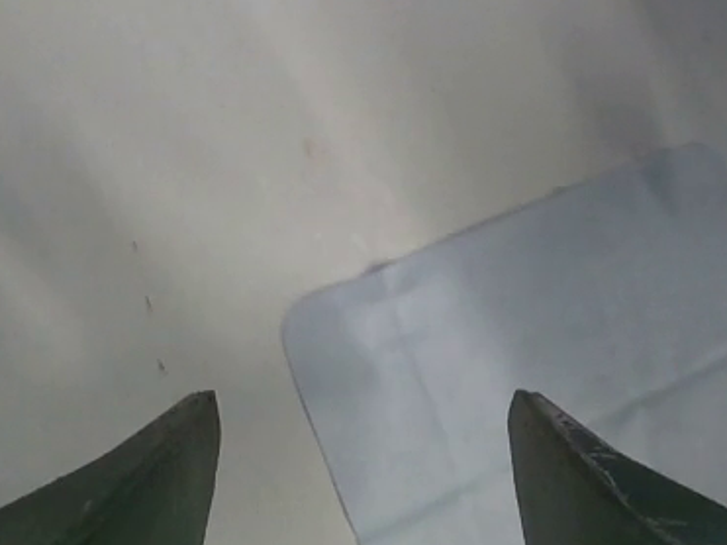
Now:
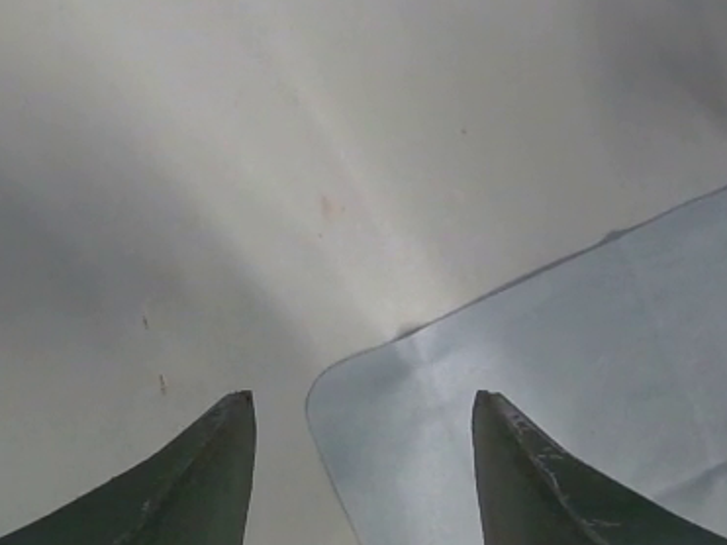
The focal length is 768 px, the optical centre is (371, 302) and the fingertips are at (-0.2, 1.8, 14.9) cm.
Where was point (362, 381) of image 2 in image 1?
[334, 310]
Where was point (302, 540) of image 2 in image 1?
[273, 456]
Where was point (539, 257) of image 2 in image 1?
[493, 207]
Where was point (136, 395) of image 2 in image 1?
[122, 314]
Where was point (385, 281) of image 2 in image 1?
[357, 219]
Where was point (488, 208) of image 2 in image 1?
[452, 161]
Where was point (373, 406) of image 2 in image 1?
[342, 333]
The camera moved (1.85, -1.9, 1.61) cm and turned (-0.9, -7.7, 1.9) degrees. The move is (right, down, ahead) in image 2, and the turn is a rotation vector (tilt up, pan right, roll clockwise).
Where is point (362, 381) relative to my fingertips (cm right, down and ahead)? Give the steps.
In image 1: (334, 310)
Lens distortion: small
Without the rotation = (334, 310) rotated by (0.9, 7.7, -1.9) degrees = (437, 297)
Disparity in y = 297 - 381 = -84 px
Pixels from centre = 297 - 302 = -5 px
Depth = (focal length * move down - pixels from centre * move ahead) / disparity = (768 * (-1.9) - (-5) * 1.61) / (-84) = (-1459.2 - (-8.05)) / (-84) = -1451.15 / (-84) = 17.3 cm
Right of the camera = (x - centre x) * depth / focal length = (362 - 371) * 17.3 / 768 = -0.2 cm
Down from the camera = (y - centre y) * depth / focal length = (381 - 302) * 17.3 / 768 = 1.8 cm
Offset = (right, down, depth) - fingertips = (-0.2, 1.8, 17.3) - (-0.2, 1.8, 14.9) = (0.0, 0.0, 2.4) cm
Between the fingers? no
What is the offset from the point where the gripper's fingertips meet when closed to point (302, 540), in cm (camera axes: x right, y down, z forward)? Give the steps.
In image 1: (273, 456)
Lens distortion: small
Without the rotation = (273, 456) rotated by (0.9, 7.7, -1.9) degrees = (382, 444)
Disparity in y = 444 - 540 = -96 px
Pixels from centre = 444 - 302 = 142 px
Depth = (focal length * move down - pixels from centre * move ahead) / disparity = (768 * (-1.9) - 142 * 1.61) / (-96) = (-1459.2 - 228.62) / (-96) = -1687.82 / (-96) = 17.6 cm
Right of the camera = (x - centre x) * depth / focal length = (302 - 371) * 17.6 / 768 = -1.6 cm
Down from the camera = (y - centre y) * depth / focal length = (540 - 302) * 17.6 / 768 = 5.5 cm
Offset = (right, down, depth) - fingertips = (-1.6, 5.5, 17.6) - (-0.2, 1.8, 14.9) = (-1.4, 3.7, 2.7) cm
Between the fingers? no
